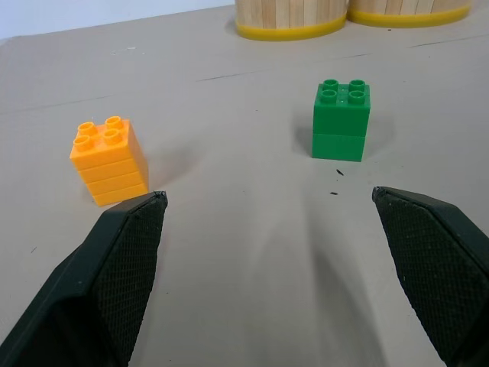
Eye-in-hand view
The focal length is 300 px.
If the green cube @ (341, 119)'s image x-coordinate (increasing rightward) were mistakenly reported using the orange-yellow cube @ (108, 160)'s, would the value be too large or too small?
too small
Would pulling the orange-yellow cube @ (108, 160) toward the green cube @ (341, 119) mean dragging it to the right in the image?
yes
